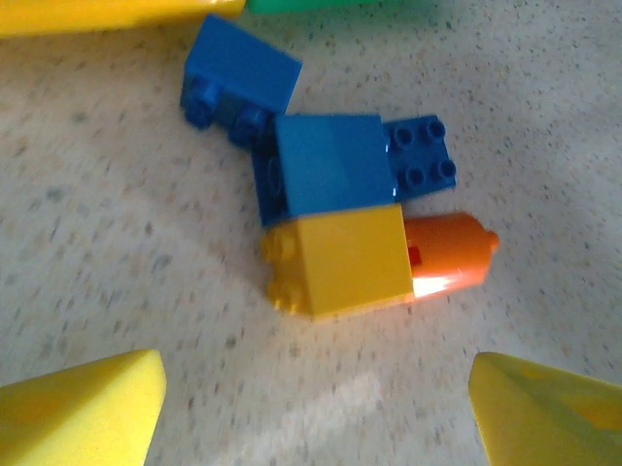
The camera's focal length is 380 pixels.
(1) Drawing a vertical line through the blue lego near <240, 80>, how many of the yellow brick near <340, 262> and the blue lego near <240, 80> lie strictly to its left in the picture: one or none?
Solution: none
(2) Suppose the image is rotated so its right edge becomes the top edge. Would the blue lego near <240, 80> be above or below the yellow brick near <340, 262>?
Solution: below
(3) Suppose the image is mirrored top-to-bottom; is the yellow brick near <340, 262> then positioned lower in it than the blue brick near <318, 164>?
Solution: no
